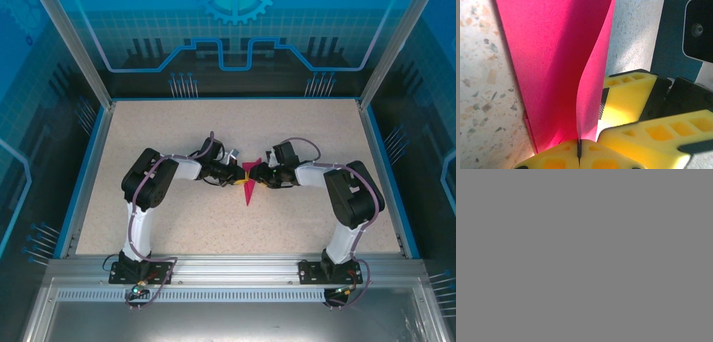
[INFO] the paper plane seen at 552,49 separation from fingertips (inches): 2
